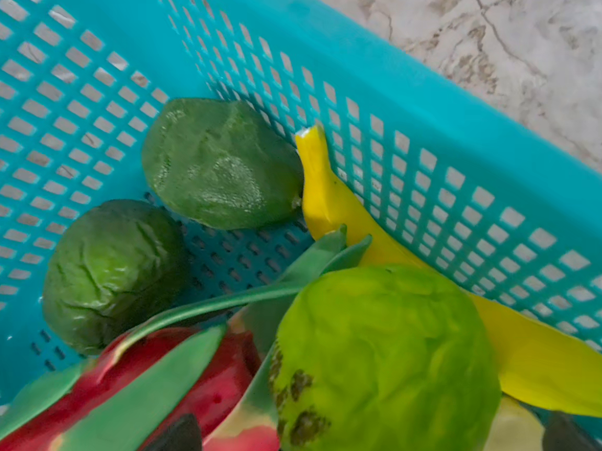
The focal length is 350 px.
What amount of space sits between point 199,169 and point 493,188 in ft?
0.41

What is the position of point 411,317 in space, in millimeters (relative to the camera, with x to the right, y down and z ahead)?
(31, 24, 94)

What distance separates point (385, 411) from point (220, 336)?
7.2cm

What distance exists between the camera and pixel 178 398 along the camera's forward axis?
0.12m

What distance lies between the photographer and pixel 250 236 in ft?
0.72

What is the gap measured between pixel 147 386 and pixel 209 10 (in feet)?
0.43

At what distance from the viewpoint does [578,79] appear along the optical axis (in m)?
0.17

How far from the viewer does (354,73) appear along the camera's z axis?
10.5 centimetres

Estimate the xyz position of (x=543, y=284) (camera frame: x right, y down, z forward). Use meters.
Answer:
(0.085, 0.020, 0.109)

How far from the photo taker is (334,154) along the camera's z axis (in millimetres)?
162

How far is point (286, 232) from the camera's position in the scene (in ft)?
0.70

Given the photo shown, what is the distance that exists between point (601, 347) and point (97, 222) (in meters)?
0.22

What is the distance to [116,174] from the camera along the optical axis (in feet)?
0.80

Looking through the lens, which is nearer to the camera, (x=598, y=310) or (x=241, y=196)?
(x=598, y=310)

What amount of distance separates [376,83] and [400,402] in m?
0.08

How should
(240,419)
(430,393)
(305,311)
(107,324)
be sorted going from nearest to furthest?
(430,393) < (305,311) < (240,419) < (107,324)

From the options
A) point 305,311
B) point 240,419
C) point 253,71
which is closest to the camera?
point 305,311

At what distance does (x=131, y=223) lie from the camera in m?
0.19

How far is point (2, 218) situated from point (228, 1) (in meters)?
0.17

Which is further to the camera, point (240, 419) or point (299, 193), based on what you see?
point (299, 193)

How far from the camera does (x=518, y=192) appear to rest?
0.285 feet

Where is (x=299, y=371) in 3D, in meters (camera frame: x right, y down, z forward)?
(0.000, 0.037, 0.098)

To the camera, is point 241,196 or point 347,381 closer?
point 347,381
